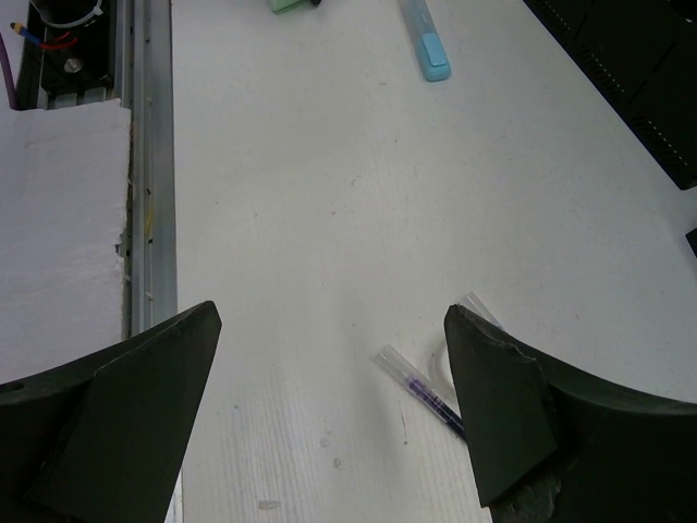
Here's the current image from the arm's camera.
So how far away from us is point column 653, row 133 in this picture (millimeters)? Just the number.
348
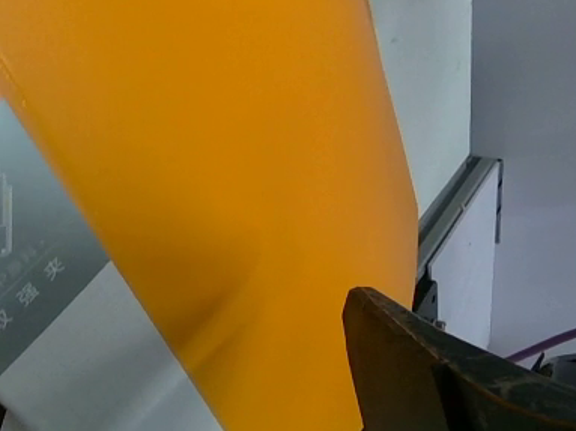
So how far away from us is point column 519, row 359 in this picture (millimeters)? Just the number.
697
